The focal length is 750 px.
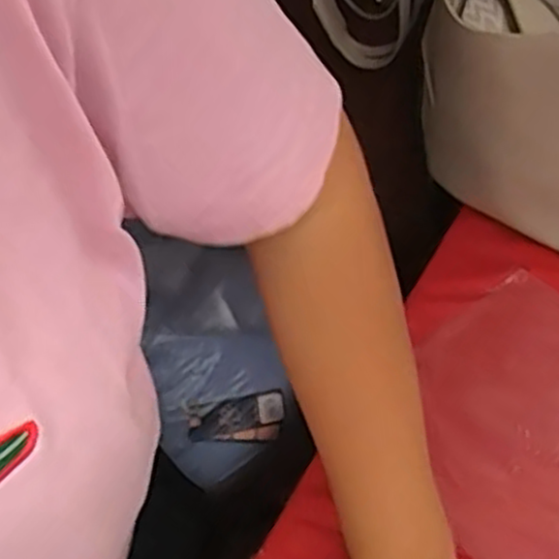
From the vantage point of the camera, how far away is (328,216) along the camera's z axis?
39.6 cm

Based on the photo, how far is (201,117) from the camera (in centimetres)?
30.3

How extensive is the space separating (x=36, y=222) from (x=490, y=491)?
38.5 cm

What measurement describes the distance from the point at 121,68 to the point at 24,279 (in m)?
0.08

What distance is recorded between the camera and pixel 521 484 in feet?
1.69

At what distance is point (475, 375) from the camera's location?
1.897 ft

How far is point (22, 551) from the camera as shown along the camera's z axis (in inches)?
10.66

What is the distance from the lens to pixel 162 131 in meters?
0.30

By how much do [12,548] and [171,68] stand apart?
0.586 ft

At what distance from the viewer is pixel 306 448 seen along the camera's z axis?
940 mm

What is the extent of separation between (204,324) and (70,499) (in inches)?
26.75

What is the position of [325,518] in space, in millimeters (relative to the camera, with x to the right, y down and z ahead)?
(32, 170, 515)

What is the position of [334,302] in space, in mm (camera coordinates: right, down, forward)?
(30, 13, 395)

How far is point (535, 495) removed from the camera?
0.51 meters

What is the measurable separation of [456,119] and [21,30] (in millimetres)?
486

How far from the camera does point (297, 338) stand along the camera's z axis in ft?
1.33

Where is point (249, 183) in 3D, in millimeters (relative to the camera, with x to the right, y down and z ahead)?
(-12, -40, 330)
